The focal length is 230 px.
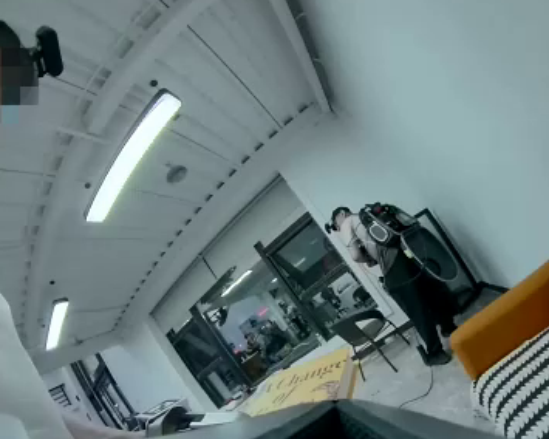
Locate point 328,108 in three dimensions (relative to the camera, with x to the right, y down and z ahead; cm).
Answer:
(52.6, -121.3, 248.5)

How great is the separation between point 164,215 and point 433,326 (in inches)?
111.25

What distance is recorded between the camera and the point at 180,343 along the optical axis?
326.8 cm

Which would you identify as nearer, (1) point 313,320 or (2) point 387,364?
(2) point 387,364

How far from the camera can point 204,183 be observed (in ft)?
9.02

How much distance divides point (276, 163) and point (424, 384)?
2512mm

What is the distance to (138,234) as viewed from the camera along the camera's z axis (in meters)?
2.60

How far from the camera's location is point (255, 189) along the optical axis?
2.77m

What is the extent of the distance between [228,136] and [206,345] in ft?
8.80

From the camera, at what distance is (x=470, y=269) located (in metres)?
1.56

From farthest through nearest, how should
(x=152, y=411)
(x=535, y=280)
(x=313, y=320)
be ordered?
1. (x=313, y=320)
2. (x=535, y=280)
3. (x=152, y=411)

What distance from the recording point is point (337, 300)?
243.9 cm

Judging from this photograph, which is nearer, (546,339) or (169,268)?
(546,339)

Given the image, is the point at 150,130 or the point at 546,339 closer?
the point at 546,339

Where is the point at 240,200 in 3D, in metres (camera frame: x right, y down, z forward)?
(-0.394, -0.226, 2.842)

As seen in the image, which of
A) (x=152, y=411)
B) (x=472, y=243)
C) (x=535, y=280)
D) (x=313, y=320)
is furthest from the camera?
(x=313, y=320)

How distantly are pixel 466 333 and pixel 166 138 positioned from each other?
2.31 metres

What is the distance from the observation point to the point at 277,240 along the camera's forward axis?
278.9cm

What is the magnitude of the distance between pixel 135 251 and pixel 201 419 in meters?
2.99

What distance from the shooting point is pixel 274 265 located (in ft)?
9.04

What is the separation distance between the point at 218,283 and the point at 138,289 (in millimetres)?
1398

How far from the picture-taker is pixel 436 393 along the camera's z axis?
32.79 inches

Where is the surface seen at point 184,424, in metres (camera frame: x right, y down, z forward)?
(-0.141, 0.259, 0.244)
